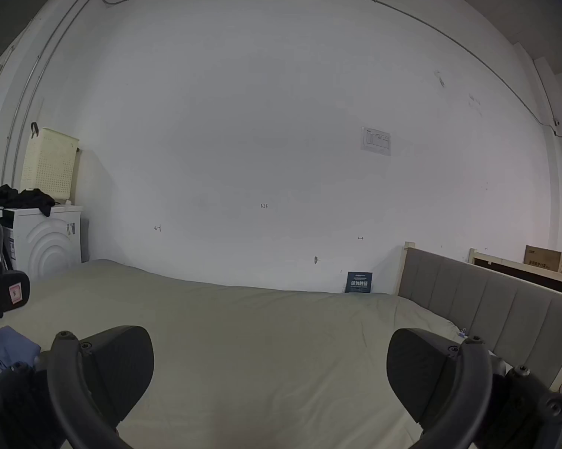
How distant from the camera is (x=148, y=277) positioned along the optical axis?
38.99 inches

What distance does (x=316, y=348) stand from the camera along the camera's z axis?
61.5 cm

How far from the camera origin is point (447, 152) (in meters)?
1.263

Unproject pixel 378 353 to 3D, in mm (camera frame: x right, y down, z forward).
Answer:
(332, 430, 576)

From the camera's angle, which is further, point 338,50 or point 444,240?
point 444,240

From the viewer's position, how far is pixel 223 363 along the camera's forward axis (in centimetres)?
48.5

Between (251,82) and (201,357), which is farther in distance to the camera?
(251,82)

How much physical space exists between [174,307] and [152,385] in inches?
17.33

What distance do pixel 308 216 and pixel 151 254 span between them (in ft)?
3.277

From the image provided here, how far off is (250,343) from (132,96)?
1692 millimetres

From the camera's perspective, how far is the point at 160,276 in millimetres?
1050

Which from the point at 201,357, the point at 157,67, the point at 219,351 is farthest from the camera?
the point at 157,67

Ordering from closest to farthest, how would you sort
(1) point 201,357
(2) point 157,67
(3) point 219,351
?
1. (1) point 201,357
2. (3) point 219,351
3. (2) point 157,67

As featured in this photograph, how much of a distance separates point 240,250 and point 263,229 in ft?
0.592

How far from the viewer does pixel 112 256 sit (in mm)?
1134

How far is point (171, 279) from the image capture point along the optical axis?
3.412 feet

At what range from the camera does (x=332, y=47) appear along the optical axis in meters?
1.145

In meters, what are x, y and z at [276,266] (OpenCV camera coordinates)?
(-0.025, 0.247, 1.211)

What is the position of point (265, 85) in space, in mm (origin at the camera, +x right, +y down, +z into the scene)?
(-89, -882, 1145)

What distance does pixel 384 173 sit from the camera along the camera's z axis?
1233 mm

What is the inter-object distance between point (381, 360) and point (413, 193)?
112.4cm

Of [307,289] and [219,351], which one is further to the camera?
[307,289]

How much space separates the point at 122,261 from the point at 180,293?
0.644 meters
